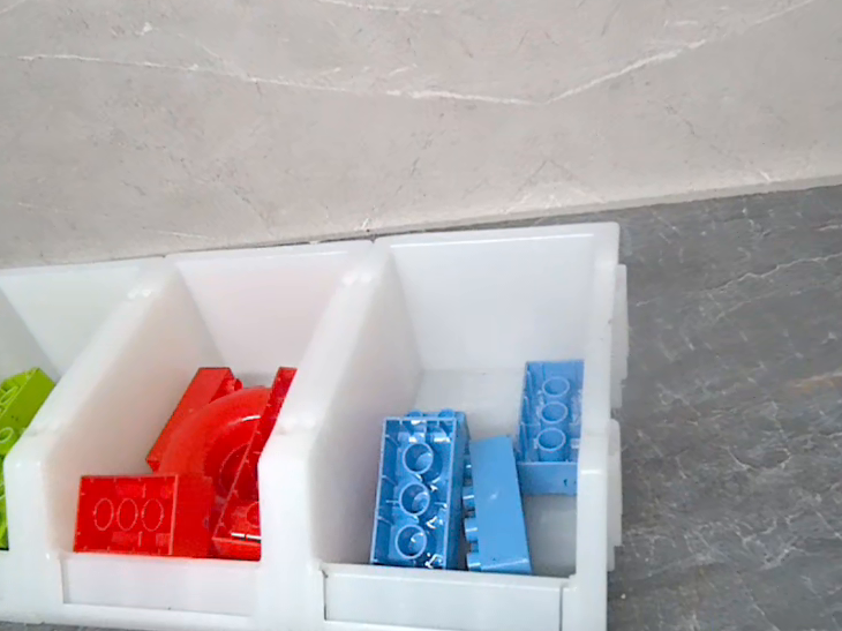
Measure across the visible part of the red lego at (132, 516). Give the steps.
True size ≈ 6.4 cm
Opposite edges: (76, 516), (217, 516)
Apparent size = 217 − 76 = 141 px
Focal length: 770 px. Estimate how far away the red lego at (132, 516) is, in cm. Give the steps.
Depth = focal length × true size ÷ apparent size = 770 × 6.4 ÷ 141 = 35.0 cm
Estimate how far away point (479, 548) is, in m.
0.300
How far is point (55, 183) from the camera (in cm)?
60.2
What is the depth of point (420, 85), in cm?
51.0
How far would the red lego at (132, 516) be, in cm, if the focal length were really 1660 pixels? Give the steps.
Depth = focal length × true size ÷ apparent size = 1660 × 6.4 ÷ 141 = 75.3 cm
